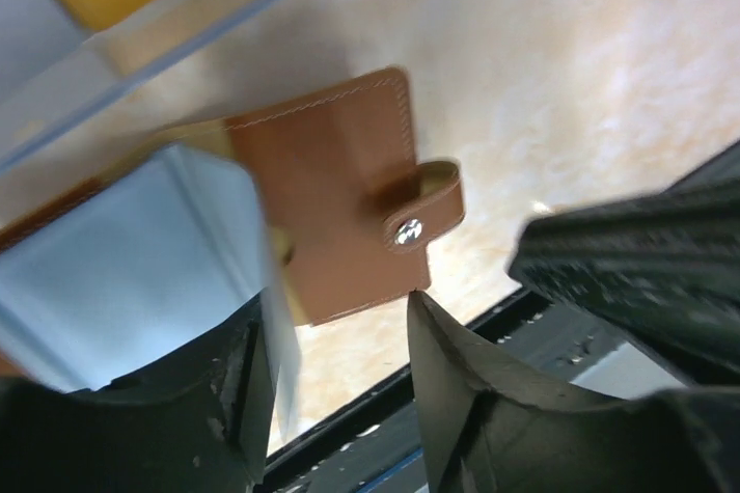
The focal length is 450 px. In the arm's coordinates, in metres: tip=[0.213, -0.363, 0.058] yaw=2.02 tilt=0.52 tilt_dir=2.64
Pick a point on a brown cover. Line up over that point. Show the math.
Brown cover: pixel (324, 145)
Spot straight below the gripper: (307, 251)
Error right in the image ≈ 0.007 m
Error up in the image ≈ 0.043 m
Image right, in the arm's axes = (cos(yaw), sin(yaw)) = (cos(2.02), sin(2.02)) = (-0.434, 0.901)
Image up, in the arm's axes = (-sin(yaw), cos(yaw)) = (-0.901, -0.434)
Move = error right × image right + error up × image up = 0.007 × (-0.434, 0.901) + 0.043 × (-0.901, -0.434) = (-0.042, -0.012) m
Target = tip + move = (0.213, -0.363) + (-0.042, -0.012) = (0.171, -0.375) m
Distance to move = √((-0.042)² + (-0.012)²) = 0.044 m
Lined up already (within 0.02 m)? 0.044 ≥ 0.02, so no
